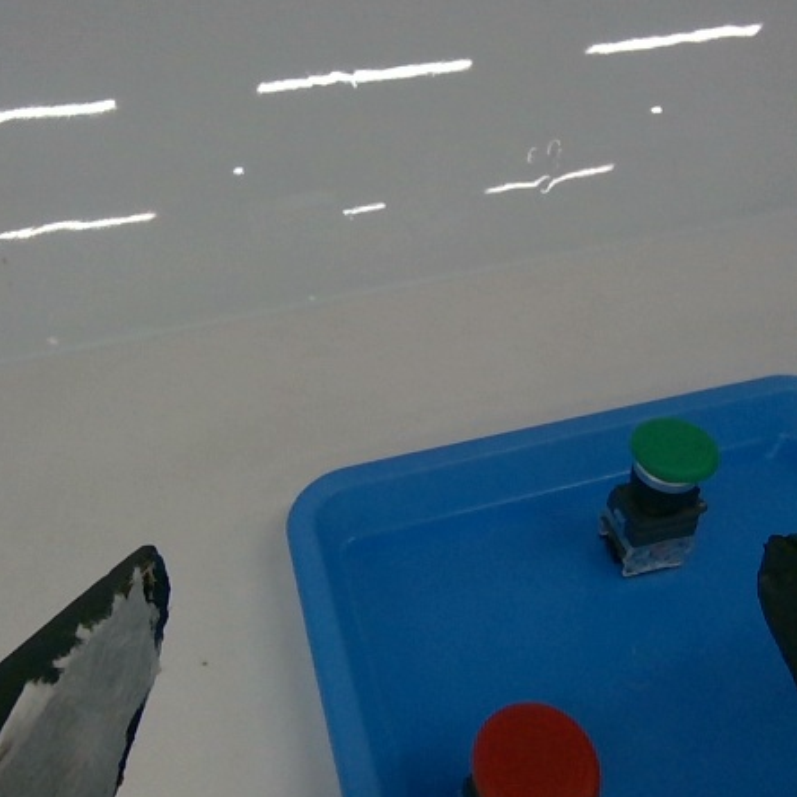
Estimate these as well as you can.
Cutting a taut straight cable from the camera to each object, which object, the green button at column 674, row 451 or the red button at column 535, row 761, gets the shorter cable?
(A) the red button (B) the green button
A
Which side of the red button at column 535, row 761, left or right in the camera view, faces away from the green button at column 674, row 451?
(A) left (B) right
A
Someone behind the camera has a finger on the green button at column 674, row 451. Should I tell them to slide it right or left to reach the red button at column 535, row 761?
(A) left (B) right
A
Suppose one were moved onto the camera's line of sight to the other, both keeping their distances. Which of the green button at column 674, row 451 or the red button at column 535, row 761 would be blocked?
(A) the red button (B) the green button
B
